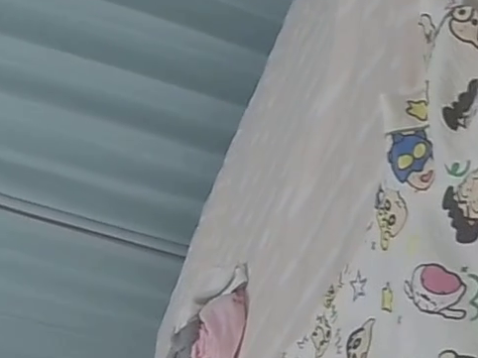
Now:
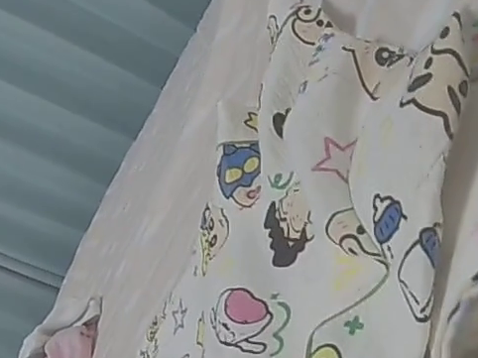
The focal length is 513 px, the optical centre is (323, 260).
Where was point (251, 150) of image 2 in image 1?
[418, 137]
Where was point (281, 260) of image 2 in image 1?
[463, 237]
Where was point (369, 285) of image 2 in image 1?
out of view
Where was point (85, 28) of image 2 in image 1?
[183, 6]
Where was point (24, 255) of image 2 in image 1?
[150, 228]
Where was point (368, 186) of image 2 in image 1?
out of view
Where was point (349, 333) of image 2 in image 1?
out of view
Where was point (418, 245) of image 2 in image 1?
out of view
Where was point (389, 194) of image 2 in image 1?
out of view
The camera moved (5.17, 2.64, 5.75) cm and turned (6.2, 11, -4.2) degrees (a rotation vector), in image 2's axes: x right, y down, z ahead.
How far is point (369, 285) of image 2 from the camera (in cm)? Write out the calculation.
In image 1: out of view, so can't triangulate
Estimated depth ~ 21.2 cm
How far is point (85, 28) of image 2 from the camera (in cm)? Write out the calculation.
In image 1: (183, 6)
Lens distortion: too large to triangulate
Estimated depth ~ 134.9 cm
